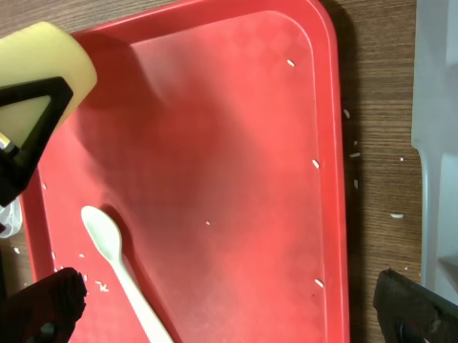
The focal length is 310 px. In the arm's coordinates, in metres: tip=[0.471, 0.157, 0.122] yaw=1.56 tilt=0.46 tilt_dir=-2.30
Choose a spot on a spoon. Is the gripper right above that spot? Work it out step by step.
Spoon: pixel (102, 229)
Going straight down, the gripper lands at: (293, 199)
Offset right in the image ≈ -0.168 m
Offset up in the image ≈ -0.041 m
Image right, in the arm's axes = (cos(yaw), sin(yaw)) = (cos(1.56), sin(1.56)) = (0.011, 1.000)
Image up, in the arm's axes = (-sin(yaw), cos(yaw)) = (-1.000, 0.011)
Move = offset right · image right + offset up · image up = -0.168 · (0.011, 1.000) + (-0.041) · (-1.000, 0.011) = (0.039, -0.168) m
Goal = tip + move = (0.471, 0.157) + (0.039, -0.168) = (0.510, -0.011) m
Distance to move = √(0.039² + (-0.168)²) = 0.172 m
Lined up (within 0.02 m)? 0.172 ≥ 0.02, so no
